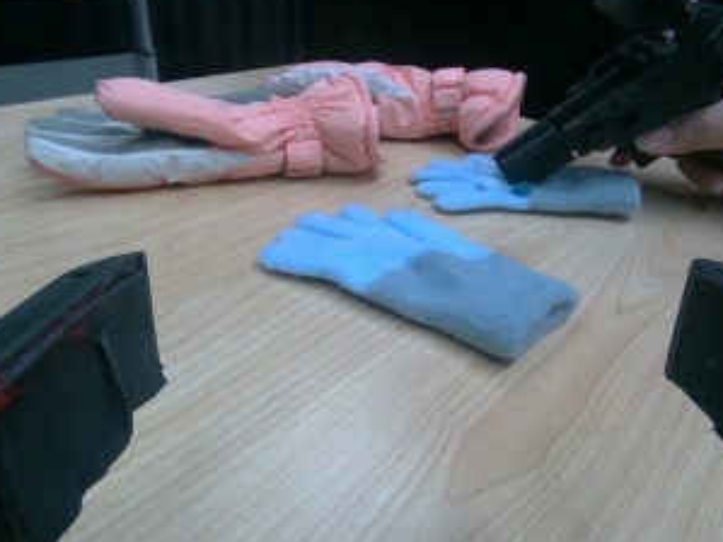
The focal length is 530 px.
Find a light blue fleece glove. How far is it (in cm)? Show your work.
Location: (463, 185)
Endpoints: (414, 182), (639, 186)
Span in the image = sqrt((639 - 414)^2 + (186 - 182)^2) = 225 px
Real span ≈ 13.3 cm
Depth = focal length * real span / span in the image = 530 * 13.3 / 225 = 31.3 cm
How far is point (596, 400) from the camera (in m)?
0.18
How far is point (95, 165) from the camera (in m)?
0.28
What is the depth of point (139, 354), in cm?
8.7
